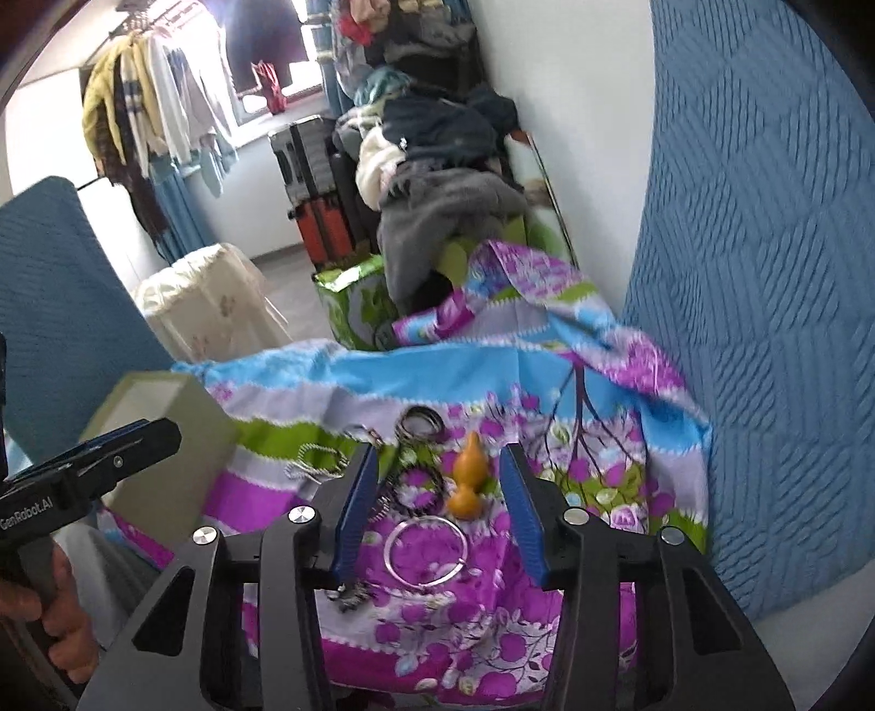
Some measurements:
> how wide would u say the orange gourd pendant near <468, 482> is
Answer in centimetres.
3.2
> camera to the orange gourd pendant near <468, 482> distance pls
Answer in centimetres.
26.3
> Depth estimate for the open pale green box near <193, 463>, please. Answer in centimetres.
28.0
